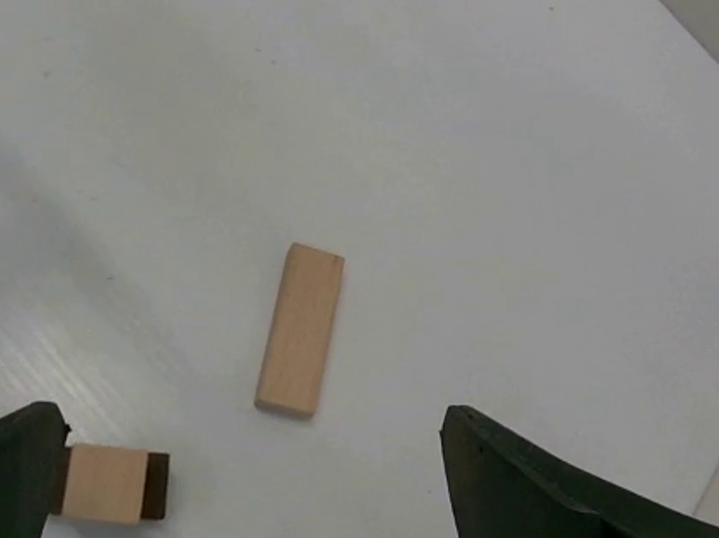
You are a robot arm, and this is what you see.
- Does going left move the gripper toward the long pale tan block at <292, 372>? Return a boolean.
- false
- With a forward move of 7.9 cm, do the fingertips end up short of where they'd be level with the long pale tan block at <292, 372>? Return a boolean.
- true
